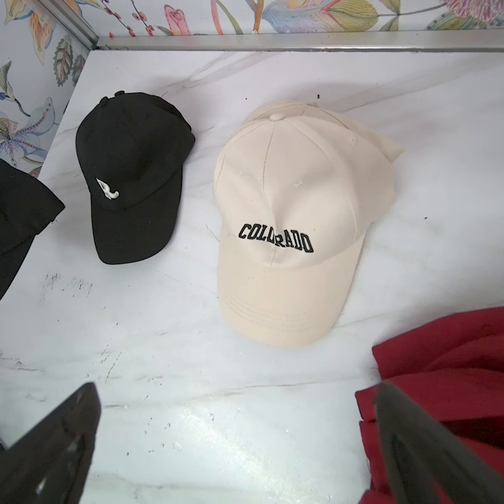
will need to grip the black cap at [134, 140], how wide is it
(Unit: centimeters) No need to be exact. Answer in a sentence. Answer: The physical width of the black cap at [134, 140] comes out to 14 cm.
